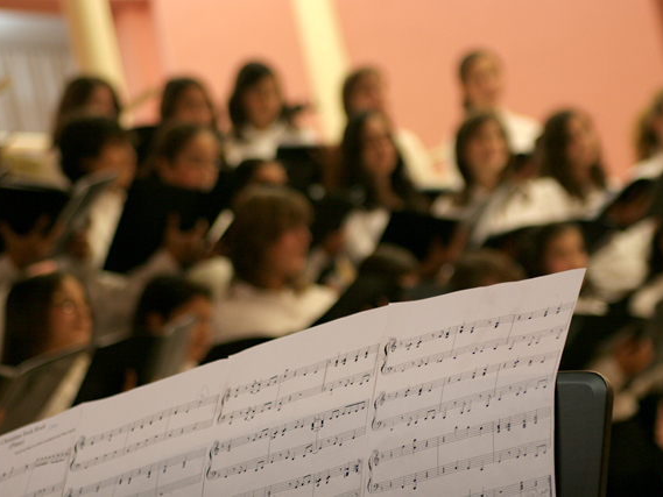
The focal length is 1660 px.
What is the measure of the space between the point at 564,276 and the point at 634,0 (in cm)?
865

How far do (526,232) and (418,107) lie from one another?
583 cm

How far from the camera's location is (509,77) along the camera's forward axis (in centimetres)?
1017

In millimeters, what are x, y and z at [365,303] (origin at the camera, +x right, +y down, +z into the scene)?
(68, 111, 3351)

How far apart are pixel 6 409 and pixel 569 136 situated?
3134 millimetres

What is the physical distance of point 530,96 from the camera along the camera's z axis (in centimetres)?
1012

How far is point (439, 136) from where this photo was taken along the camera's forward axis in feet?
34.3

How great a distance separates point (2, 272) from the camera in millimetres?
3560

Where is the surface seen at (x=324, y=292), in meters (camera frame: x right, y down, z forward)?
(-0.02, 0.12, 4.43)

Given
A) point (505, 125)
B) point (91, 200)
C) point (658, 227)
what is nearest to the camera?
point (91, 200)

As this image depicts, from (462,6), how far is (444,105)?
2.05ft

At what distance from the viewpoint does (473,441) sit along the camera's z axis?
1319mm

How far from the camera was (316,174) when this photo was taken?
525cm

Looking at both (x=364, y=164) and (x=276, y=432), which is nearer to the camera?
(x=276, y=432)

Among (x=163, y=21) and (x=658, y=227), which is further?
(x=163, y=21)

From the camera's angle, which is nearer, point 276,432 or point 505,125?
point 276,432

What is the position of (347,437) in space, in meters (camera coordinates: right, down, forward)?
(0.01, 0.15, 1.33)

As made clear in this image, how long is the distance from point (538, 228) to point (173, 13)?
6.12 m

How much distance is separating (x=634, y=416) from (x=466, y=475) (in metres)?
3.14

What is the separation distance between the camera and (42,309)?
334cm

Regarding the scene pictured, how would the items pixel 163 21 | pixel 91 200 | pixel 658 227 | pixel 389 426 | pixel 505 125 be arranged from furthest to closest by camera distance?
pixel 163 21, pixel 505 125, pixel 658 227, pixel 91 200, pixel 389 426

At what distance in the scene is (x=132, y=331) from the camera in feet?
12.7

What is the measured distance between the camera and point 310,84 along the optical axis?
1016cm
